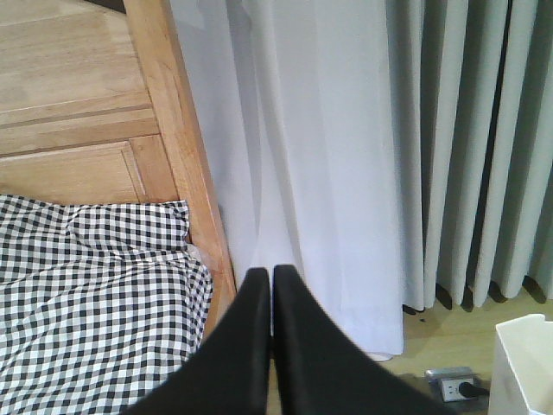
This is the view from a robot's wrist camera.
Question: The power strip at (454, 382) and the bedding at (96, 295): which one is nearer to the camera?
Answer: the bedding

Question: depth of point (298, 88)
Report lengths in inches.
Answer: approximately 33.8in

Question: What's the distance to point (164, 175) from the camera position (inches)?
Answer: approximately 34.1in

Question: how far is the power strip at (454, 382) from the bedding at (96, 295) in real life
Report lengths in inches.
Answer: approximately 34.7in

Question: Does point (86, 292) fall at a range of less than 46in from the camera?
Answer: yes

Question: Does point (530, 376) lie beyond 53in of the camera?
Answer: no

